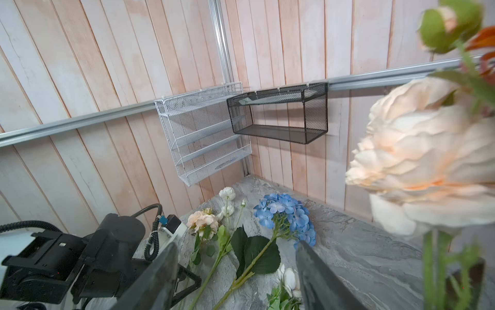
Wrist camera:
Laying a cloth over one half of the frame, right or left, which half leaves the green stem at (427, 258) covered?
right
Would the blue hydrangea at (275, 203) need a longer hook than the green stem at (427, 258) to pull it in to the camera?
yes
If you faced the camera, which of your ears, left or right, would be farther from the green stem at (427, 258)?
right
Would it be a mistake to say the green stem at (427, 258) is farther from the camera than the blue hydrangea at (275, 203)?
yes
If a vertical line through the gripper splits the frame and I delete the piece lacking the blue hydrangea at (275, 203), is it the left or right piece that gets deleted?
left
